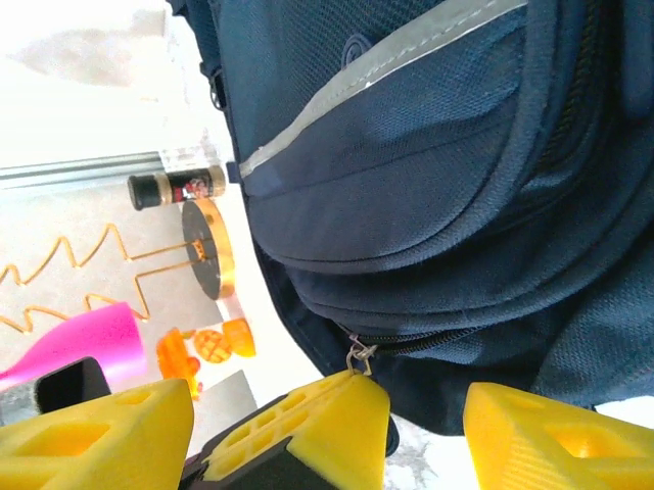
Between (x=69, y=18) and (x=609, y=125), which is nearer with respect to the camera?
(x=609, y=125)

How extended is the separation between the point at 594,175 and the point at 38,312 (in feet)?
1.838

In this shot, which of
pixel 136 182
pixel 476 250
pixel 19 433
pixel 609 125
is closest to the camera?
pixel 19 433

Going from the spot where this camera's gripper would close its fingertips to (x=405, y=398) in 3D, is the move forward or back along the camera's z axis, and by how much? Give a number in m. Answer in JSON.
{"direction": "forward", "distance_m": 0.064}

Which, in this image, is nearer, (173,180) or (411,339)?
(411,339)

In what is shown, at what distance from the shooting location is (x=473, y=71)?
0.291 feet

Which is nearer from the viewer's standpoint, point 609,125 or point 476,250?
point 609,125

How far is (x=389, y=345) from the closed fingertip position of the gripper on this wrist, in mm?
52

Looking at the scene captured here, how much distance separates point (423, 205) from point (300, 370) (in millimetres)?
376

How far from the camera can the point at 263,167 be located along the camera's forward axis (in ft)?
0.656

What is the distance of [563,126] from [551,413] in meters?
0.060

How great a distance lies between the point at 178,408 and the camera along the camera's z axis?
0.087 m

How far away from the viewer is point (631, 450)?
0.063 metres

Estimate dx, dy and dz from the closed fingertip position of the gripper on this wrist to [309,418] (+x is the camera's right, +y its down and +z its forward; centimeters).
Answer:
(-0.6, 2.0, 3.9)

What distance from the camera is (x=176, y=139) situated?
24.60 inches

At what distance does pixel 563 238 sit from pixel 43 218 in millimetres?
796

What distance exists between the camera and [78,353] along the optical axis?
0.403 m

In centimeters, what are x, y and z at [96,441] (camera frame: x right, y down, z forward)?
(-3.8, 3.2, 6.7)

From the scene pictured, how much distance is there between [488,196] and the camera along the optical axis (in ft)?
0.307

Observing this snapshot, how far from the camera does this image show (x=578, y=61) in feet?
0.265

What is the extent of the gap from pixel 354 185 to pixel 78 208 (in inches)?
28.81

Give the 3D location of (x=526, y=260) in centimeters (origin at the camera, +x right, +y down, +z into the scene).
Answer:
(5.1, 0.3, 10.1)

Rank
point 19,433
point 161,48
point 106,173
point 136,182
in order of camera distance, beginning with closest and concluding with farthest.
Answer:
point 19,433 → point 136,182 → point 161,48 → point 106,173

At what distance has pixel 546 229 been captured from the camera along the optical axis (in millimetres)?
99

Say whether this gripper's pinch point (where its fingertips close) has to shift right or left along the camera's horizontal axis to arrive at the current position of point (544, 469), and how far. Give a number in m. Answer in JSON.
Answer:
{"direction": "right", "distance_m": 0.033}

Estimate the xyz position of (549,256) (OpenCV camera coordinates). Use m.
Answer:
(0.054, 0.002, 0.097)

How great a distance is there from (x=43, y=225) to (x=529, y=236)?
0.782 meters
